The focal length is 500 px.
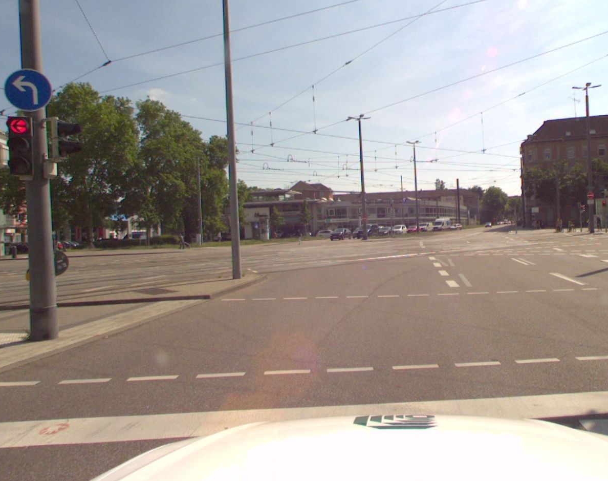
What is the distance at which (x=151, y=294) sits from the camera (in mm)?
12204

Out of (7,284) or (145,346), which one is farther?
(7,284)

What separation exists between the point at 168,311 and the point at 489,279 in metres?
8.47

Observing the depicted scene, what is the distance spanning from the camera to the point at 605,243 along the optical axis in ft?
89.3

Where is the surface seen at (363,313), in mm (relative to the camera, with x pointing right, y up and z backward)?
(1151, -1306, -9005)

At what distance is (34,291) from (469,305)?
12.8 m

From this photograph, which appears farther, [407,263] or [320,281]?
[407,263]

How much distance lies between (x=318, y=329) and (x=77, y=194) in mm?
61335

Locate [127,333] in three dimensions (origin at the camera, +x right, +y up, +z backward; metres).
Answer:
(-2.59, -1.39, -8.21)

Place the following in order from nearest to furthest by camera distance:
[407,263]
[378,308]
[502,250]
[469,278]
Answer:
[378,308] < [469,278] < [407,263] < [502,250]

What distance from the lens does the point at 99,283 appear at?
58.2ft

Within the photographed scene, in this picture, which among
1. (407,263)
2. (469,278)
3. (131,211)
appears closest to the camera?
(469,278)

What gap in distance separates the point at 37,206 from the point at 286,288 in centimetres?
5416

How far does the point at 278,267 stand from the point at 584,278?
11779 mm

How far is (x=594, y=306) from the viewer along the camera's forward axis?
8.39 metres

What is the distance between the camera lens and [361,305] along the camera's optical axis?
9879 millimetres

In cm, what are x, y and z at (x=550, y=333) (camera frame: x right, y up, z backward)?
(346, -129, -649)

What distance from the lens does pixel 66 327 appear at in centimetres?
893

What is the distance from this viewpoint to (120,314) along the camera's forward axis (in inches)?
398

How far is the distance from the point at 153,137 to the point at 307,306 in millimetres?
64462

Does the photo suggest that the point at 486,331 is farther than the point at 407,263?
No

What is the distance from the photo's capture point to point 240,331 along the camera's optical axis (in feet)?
25.6

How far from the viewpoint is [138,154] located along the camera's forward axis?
72285mm
